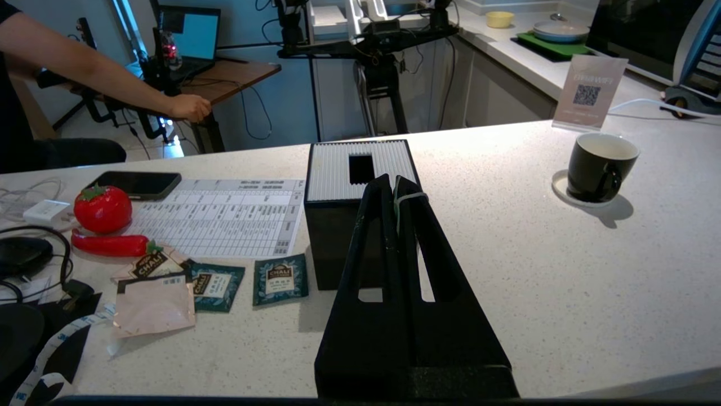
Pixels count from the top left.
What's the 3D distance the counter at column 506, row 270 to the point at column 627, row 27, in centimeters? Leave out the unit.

97.5

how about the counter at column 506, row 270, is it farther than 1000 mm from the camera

No.

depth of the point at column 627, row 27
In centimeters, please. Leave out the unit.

103.5

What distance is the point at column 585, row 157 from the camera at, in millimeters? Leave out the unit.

577

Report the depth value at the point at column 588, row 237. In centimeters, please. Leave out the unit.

55.8

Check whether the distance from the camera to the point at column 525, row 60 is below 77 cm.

No.

